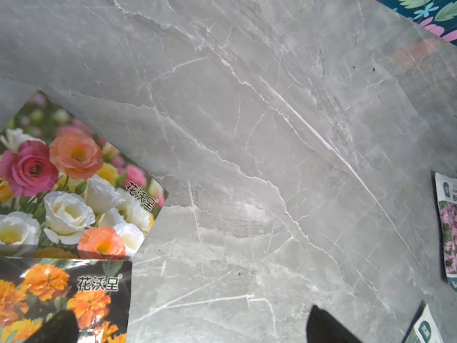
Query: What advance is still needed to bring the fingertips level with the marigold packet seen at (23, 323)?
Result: 35 mm
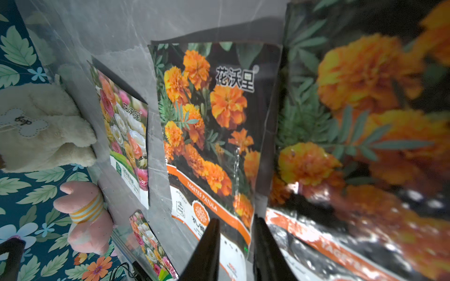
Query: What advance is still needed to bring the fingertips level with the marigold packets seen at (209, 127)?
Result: 38 mm
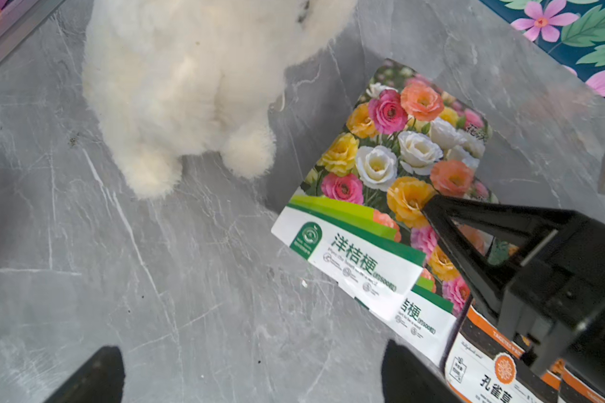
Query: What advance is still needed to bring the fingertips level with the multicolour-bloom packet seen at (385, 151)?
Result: 176 mm
